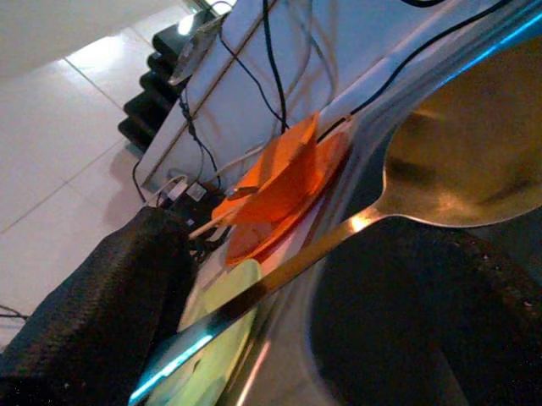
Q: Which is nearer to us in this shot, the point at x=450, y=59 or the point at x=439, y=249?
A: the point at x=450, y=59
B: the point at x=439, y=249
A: B
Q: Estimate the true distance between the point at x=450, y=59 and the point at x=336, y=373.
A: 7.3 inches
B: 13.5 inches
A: B
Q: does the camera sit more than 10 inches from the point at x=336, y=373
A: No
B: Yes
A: A
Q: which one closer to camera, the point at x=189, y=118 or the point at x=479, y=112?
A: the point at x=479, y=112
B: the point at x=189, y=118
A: A
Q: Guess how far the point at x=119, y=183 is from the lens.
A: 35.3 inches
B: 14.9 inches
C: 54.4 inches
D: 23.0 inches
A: A
